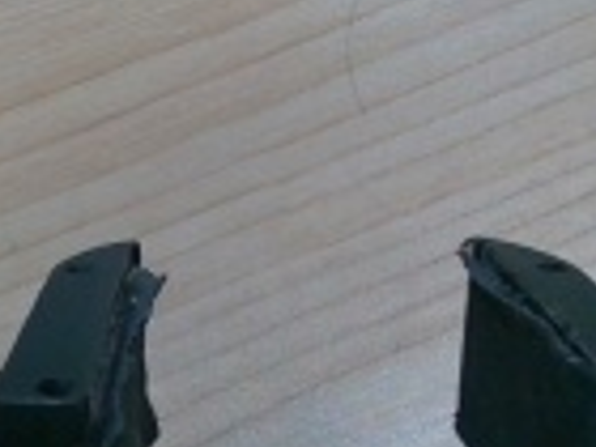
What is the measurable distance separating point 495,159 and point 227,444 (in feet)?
0.221

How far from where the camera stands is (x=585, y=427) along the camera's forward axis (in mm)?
76

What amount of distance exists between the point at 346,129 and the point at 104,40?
51 millimetres

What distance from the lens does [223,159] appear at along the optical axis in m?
0.162

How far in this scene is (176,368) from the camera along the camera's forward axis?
0.460ft

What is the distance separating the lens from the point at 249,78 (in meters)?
0.172

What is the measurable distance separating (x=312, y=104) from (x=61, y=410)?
0.105 metres

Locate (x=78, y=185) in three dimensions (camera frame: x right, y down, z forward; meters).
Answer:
(-0.039, -0.007, 0.159)

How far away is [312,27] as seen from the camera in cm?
17.8

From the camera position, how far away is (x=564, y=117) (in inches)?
6.55

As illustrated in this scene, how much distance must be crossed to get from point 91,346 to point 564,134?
4.29 inches

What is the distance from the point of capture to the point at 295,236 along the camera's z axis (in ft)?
0.502

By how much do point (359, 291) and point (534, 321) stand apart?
63 mm

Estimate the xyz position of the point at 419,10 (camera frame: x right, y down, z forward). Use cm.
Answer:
(2.2, -4.0, 18.1)

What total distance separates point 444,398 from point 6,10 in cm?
11.4

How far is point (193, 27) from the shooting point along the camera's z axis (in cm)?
17.9

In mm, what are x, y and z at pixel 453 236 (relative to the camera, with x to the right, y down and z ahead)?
(25, 2, 153)

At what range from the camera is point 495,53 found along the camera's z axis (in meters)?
0.175
